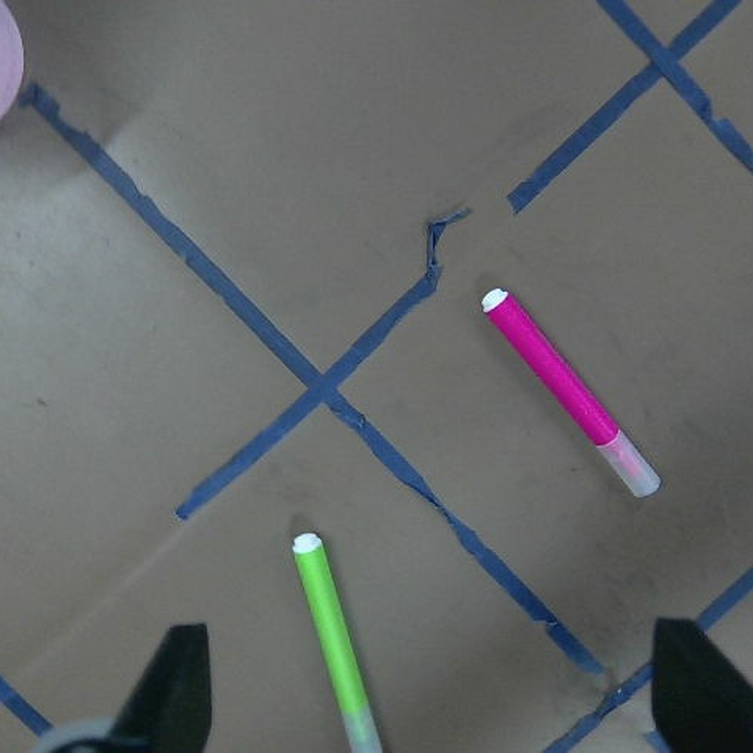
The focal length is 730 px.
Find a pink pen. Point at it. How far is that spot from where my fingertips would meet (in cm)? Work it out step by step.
Where the fingertips would meet: pixel (428, 644), depth ~ 16.0 cm
Pink pen: pixel (507, 314), depth ~ 36.6 cm
Forward = object depth - fingertip depth = 36.6 - 16.0 = 20.6 cm
Right of the fingertips ~ 5.4 cm
Down from the fingertips ~ -8.9 cm
Distance = sqrt(forward**2 + right**2 + down**2) = sqrt(20.6**2 + 5.4**2 + (-8.9)**2) = 23.1 cm
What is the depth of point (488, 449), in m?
0.383
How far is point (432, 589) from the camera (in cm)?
39.0
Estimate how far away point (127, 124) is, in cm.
36.0
